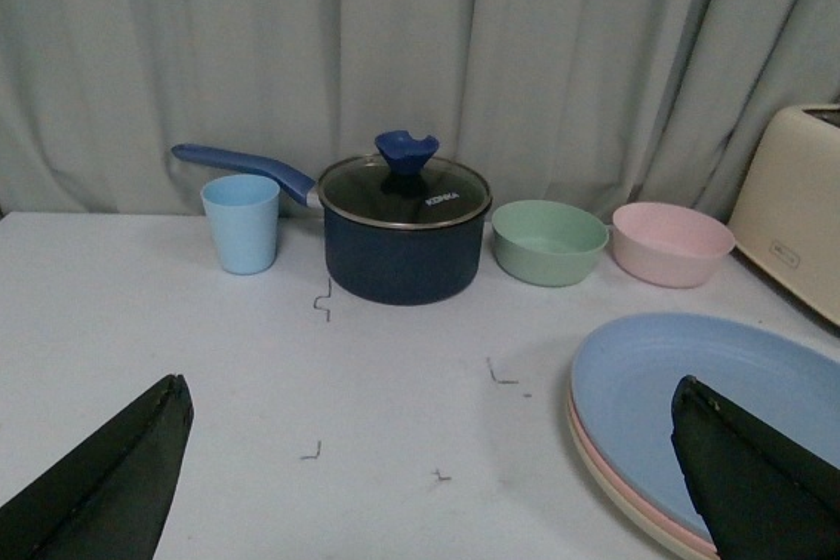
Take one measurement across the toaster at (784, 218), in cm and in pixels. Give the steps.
Physical span ≈ 18.0 cm
Edges: (784, 108), (784, 286)
Span in pixels = 286 - 108 = 178 px
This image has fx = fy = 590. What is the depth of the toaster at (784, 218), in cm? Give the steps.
Depth = focal length × physical span / span in pixels = 590 × 18.0 / 178 = 59.7 cm
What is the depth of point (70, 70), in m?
0.594
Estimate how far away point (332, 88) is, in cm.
60.1
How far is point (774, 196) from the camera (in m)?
0.599
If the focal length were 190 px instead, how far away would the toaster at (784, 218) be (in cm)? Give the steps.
Depth = focal length × physical span / span in pixels = 190 × 18.0 / 178 = 19.2 cm
